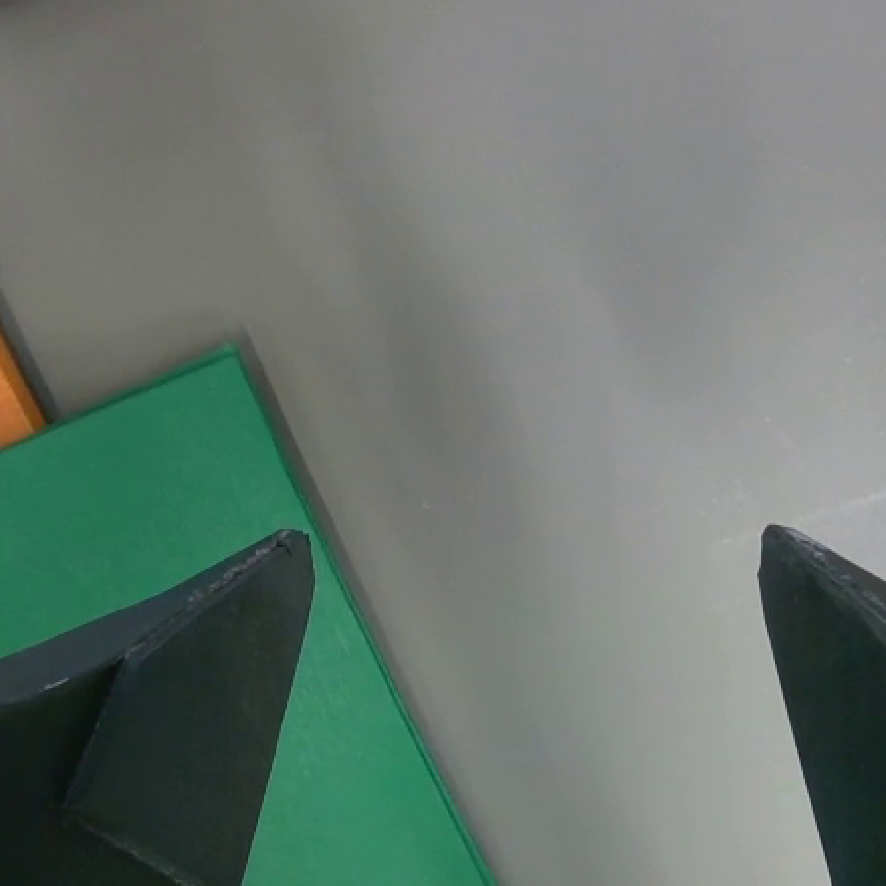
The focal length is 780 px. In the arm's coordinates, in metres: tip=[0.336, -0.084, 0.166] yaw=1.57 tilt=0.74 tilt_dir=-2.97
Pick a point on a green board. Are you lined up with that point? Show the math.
Green board: pixel (117, 504)
Spot straight below the gripper: (595, 441)
Error right in the image ≈ -0.183 m
Error up in the image ≈ -0.024 m
Image right, in the arm's axes = (cos(yaw), sin(yaw)) = (cos(1.57), sin(1.57)) = (0.001, 1.000)
Image up, in the arm's axes = (-sin(yaw), cos(yaw)) = (-1.000, 0.001)
Move = error right × image right + error up × image up = -0.183 × (0.001, 1.000) + (-0.024) × (-1.000, 0.001) = (0.024, -0.183) m
New position = tip + move = (0.336, -0.084) + (0.024, -0.183) = (0.360, -0.267) m
Length of the move = √(0.024² + (-0.183)²) = 0.185 m
Lined up (within 0.02 m)? 0.185 ≥ 0.02, so no
